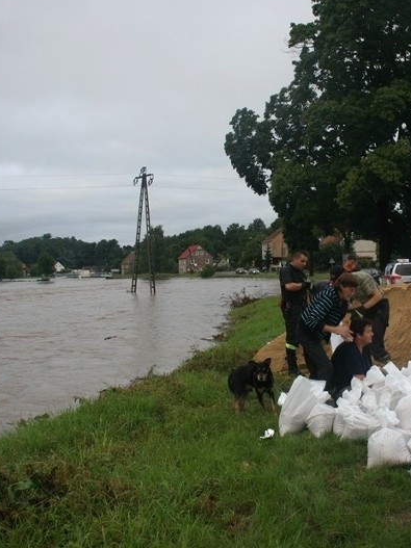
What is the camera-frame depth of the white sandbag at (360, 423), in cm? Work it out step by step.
Edge pixels: (334, 426), (380, 426)
Real size across the line of sight ≈ 35.8 cm
Size in the image = 380 - 334 = 46 px
Focal length ≈ 740 px
Distance = focal length * real size / size in the image = 740 * 35.8 / 46 = 575.9 cm
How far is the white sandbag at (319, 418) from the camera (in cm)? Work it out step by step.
Edge pixels: (320, 403), (320, 437)
Real size across the line of sight ≈ 28.2 cm
Size in the image = 437 - 403 = 34 px
Distance = focal length * real size / size in the image = 740 * 28.2 / 34 = 613.8 cm
